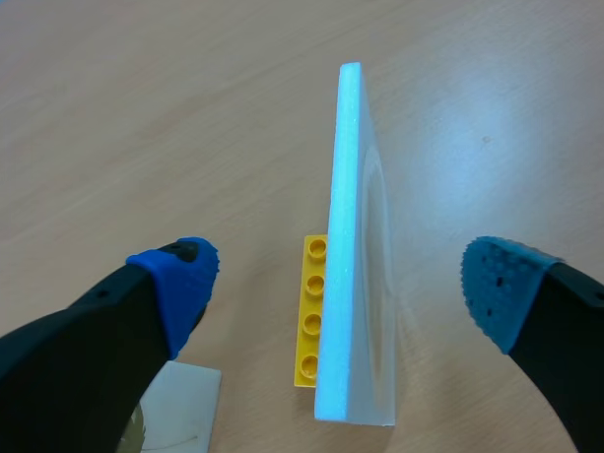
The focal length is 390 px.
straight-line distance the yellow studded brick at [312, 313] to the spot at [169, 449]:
85 millimeters
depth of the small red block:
not visible
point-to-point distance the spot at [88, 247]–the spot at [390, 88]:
189 millimeters
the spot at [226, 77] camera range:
246 millimeters
